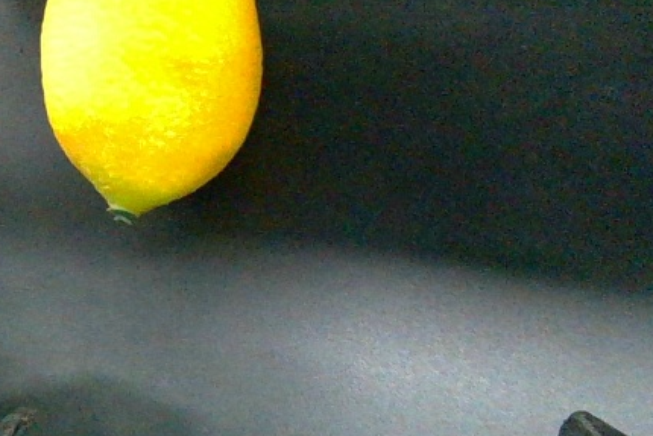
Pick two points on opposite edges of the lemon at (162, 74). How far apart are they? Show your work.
Real size ~ 6.3 cm
Opposite edges: (40, 74), (261, 74)
Apparent size = 261 - 40 = 221 px
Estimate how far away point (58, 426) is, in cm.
20.9
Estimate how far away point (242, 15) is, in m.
0.167
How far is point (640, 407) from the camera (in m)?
0.179
